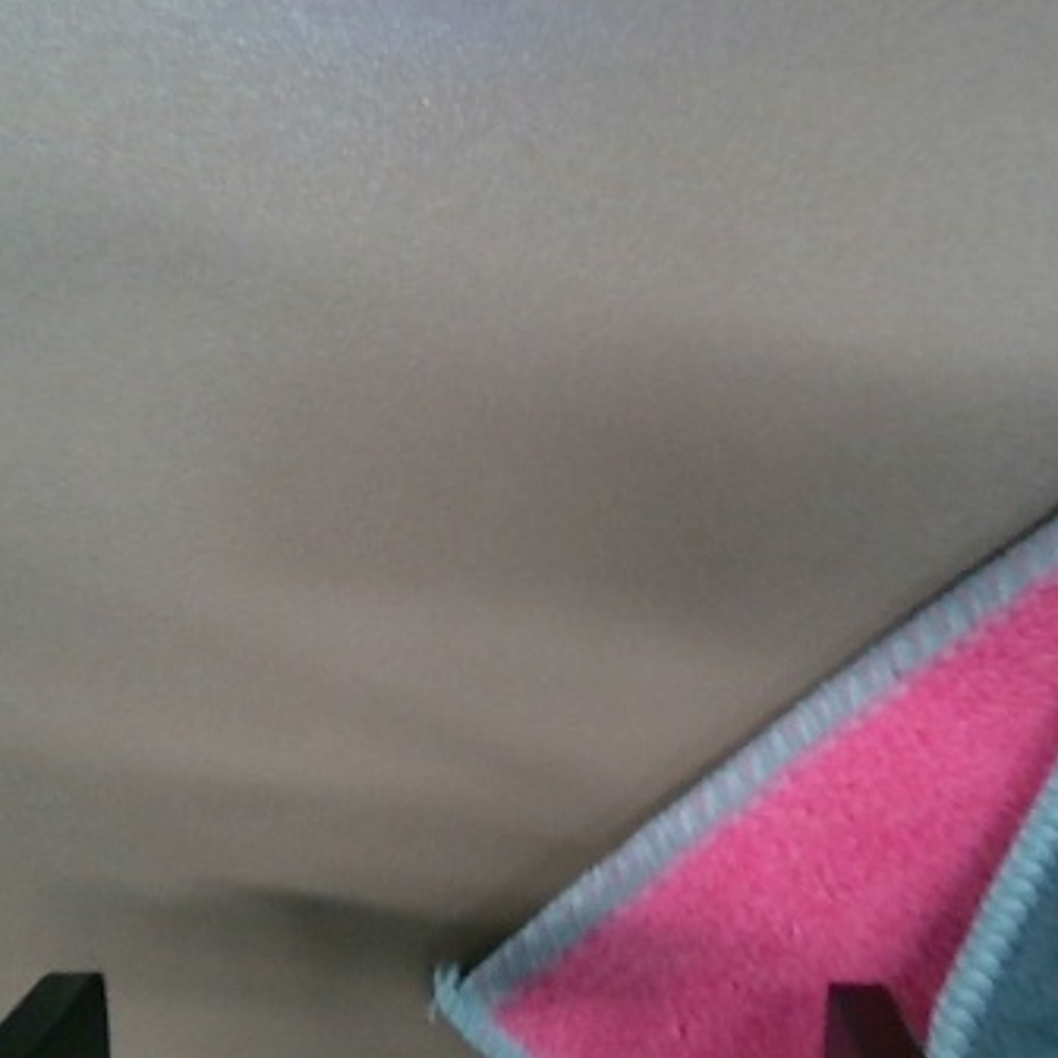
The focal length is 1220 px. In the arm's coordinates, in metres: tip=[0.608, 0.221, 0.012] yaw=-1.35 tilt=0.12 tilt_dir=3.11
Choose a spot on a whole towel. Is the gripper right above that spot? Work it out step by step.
Whole towel: pixel (653, 1012)
Going straight down, the gripper lands at: (486, 952)
Error right in the image ≈ 0.024 m
Error up in the image ≈ -0.011 m
Image right, in the arm's axes = (cos(yaw), sin(yaw)) = (cos(-1.35), sin(-1.35)) = (0.219, -0.976)
Image up, in the arm's axes = (-sin(yaw), cos(yaw)) = (0.976, 0.219)
Move = error right * image right + error up * image up = 0.024 * (0.219, -0.976) + (-0.011) * (0.976, 0.219) = (-0.005, -0.026) m
Goal = tip + move = (0.608, 0.221) + (-0.005, -0.026) = (0.603, 0.195) m
Distance to move = sqrt((-0.005)^2 + (-0.026)^2) = 0.026 m
Lined up (within 0.02 m)? 0.026 >= 0.02, so no
